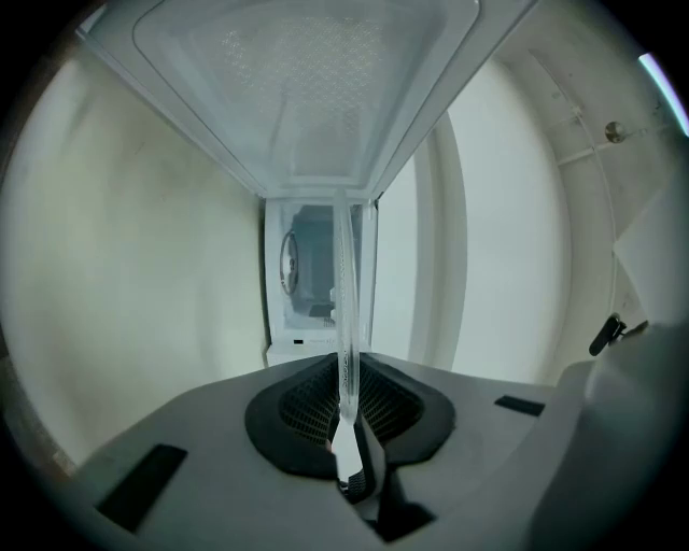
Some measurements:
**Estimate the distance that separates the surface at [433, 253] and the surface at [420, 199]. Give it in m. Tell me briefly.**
Best guess: 0.27 m.

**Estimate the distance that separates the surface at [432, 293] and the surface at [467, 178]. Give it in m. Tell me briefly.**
Best guess: 0.58 m.

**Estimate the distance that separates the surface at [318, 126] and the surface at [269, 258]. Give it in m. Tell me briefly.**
Best guess: 0.27 m.

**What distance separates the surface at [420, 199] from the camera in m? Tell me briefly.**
Estimated at 0.72 m.

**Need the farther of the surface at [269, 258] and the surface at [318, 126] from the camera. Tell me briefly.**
The surface at [269, 258] is the farther one.

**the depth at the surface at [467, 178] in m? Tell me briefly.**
Close to 0.57 m.

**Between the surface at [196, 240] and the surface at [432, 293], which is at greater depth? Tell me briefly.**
The surface at [432, 293] is farther.

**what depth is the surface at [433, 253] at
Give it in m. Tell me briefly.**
The depth is 0.74 m.

